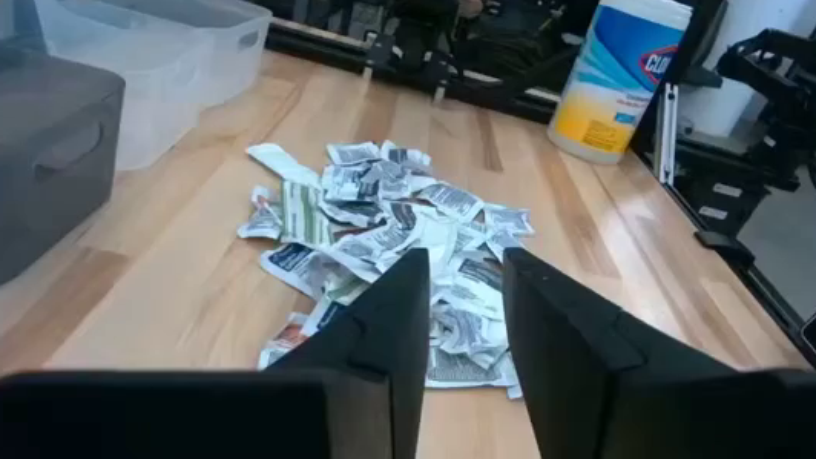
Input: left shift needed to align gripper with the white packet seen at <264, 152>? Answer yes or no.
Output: yes
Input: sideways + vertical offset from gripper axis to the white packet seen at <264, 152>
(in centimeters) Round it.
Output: left by 16 cm and down by 7 cm
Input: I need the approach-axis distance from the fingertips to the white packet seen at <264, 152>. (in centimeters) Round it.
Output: 34 cm
